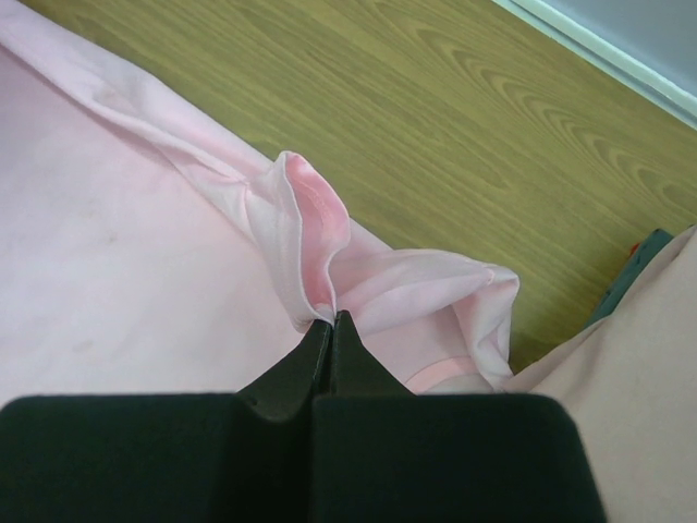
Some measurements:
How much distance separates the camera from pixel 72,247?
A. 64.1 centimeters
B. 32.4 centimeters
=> B
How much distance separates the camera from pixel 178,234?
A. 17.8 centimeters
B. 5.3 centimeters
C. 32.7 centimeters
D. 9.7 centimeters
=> C
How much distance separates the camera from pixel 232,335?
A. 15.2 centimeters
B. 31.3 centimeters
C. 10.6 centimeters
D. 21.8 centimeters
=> B
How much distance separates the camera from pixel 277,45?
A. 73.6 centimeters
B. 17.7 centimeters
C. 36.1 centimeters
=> C
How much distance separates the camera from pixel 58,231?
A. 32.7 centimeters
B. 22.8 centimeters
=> A
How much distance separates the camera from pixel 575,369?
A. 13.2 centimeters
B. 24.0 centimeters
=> B
